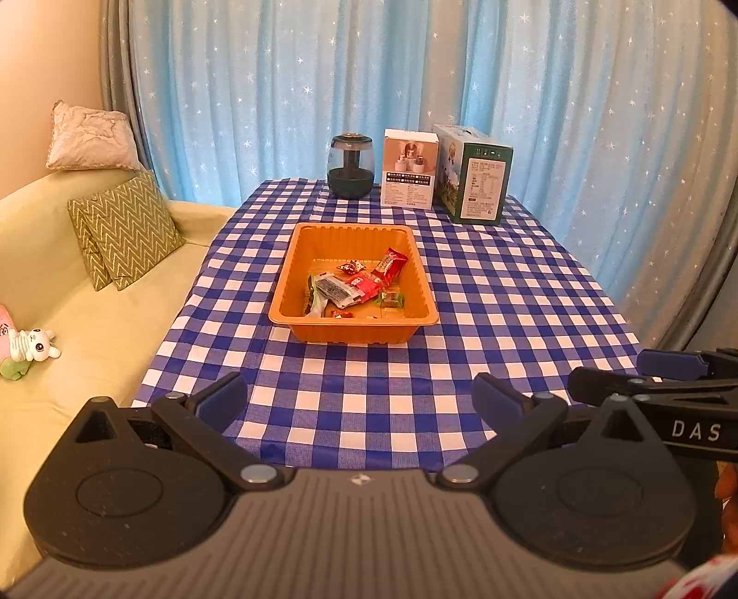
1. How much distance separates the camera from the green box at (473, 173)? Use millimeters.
725mm or so.
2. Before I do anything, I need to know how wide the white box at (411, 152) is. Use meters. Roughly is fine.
It measures about 0.13m.
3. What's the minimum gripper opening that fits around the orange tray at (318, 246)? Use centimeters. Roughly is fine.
About 22cm, judging by the image.
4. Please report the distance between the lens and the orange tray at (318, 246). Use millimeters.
Around 637mm.
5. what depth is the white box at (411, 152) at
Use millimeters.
About 783mm.
